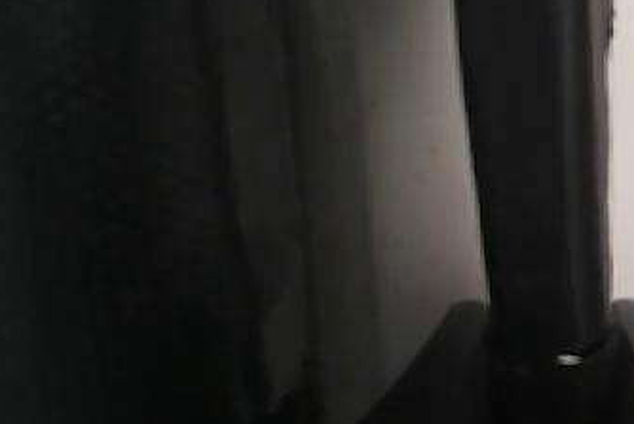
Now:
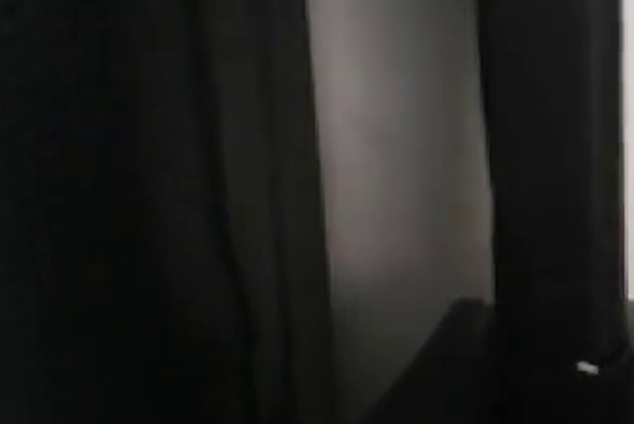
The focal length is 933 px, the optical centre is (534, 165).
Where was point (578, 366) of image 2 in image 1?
on the gripper
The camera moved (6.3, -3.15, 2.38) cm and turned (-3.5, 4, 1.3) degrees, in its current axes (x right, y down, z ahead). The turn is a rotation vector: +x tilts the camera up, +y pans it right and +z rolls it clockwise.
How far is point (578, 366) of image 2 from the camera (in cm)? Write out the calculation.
In image 1: it moves with the camera, so can't triangulate
Estimated depth ≈ 10.2 cm
